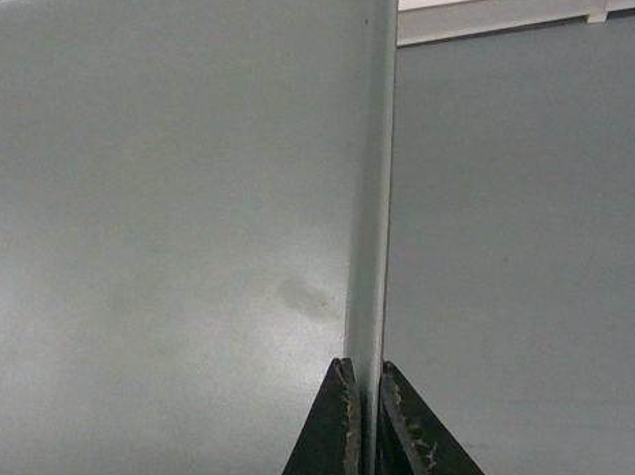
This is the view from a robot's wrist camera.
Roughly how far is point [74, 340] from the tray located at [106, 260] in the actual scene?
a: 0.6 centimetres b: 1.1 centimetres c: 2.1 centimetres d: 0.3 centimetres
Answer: c
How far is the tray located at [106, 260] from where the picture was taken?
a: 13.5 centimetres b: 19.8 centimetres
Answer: a
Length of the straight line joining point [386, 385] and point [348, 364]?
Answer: 0.8 centimetres
